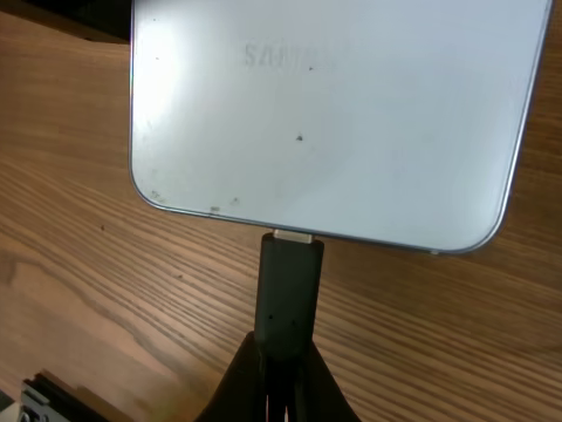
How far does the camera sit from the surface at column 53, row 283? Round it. approx. 41 cm
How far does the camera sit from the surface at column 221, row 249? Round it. approx. 32 cm
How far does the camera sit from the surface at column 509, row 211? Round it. approx. 23 cm
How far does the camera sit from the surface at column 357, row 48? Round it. approx. 6 cm
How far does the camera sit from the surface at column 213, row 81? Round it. approx. 7 cm
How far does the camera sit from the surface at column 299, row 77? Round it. approx. 7 cm
